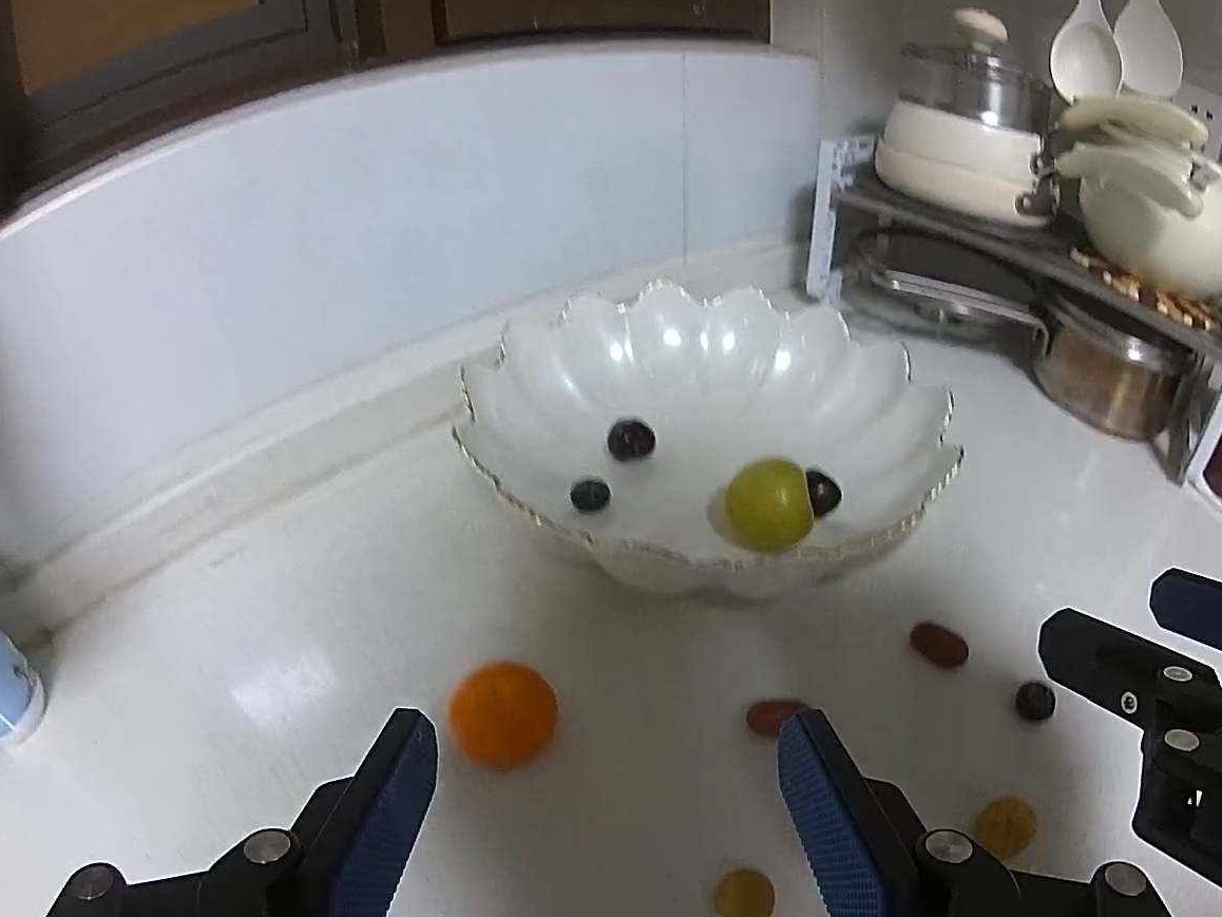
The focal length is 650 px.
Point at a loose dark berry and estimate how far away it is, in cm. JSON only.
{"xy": [1033, 700], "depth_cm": 25.7}
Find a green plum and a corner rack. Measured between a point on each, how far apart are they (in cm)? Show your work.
Green plum: pixel (768, 505), depth ≈ 31.4 cm
Corner rack: pixel (1036, 256), depth ≈ 38.6 cm
Offset across the image ≈ 32.7 cm
Depth offset = 38.6 − 31.4 = 7.2 cm
Straight-line distance = √(offset across the image² + depth offset²) = √(32.7² + 7.2²) = 33.5 cm
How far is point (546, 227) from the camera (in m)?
0.433
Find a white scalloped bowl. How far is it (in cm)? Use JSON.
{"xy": [888, 405], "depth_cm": 38.0}
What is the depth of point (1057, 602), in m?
0.312
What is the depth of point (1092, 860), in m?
0.206
